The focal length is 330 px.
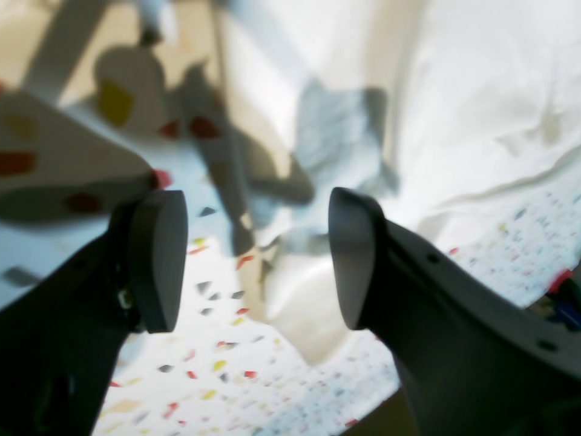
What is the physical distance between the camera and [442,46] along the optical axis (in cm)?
14.1

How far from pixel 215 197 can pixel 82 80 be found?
6.0 cm

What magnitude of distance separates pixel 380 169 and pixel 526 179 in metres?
0.175

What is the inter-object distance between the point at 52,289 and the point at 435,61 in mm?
158

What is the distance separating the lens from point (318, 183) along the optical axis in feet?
0.503

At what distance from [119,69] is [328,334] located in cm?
24.5

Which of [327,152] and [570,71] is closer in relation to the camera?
[327,152]

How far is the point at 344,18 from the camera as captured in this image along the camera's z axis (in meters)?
0.108

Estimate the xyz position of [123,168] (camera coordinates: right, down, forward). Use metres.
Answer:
(-0.051, -0.015, 0.096)

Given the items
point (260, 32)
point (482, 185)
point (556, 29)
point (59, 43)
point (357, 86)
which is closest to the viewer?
point (59, 43)

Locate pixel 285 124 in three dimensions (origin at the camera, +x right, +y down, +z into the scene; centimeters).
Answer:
(-0.2, -3.4, 12.2)

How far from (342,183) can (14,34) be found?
132 mm

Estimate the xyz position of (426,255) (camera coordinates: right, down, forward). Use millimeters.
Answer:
(31, 8, 79)

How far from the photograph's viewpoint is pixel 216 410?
0.838 ft

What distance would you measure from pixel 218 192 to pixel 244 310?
9.0 centimetres

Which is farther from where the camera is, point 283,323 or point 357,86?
point 283,323

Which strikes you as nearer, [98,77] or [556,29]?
[98,77]

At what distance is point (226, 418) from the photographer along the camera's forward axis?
0.275 meters

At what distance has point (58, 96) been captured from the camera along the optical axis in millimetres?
75

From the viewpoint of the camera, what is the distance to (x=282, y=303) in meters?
0.206

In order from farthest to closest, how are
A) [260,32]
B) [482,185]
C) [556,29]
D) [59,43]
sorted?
[482,185] > [556,29] > [260,32] > [59,43]

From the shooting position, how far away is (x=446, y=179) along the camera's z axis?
21.6cm

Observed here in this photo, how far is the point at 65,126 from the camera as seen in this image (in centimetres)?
8.0
